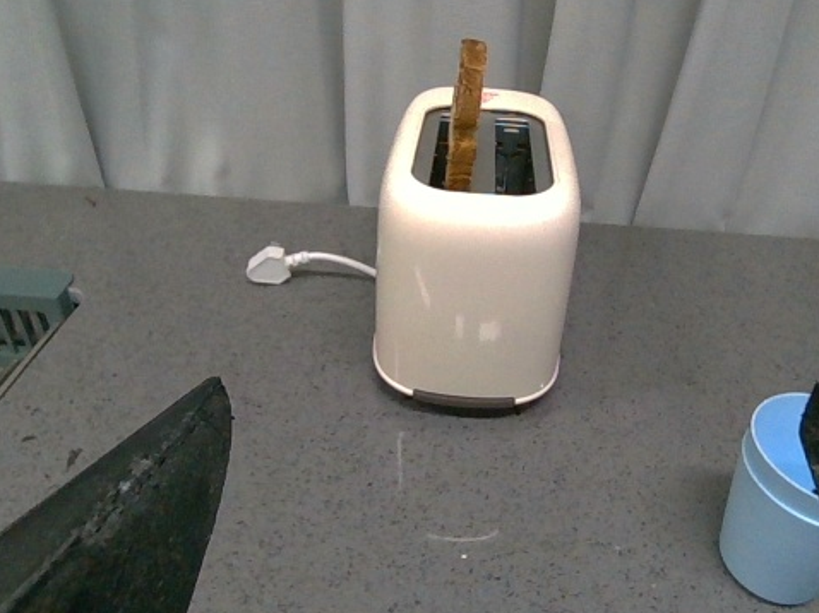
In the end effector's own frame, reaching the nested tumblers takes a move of 16.1 cm to the right, 20.2 cm down and 16.2 cm forward.
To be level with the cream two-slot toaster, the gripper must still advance 28.8 cm.
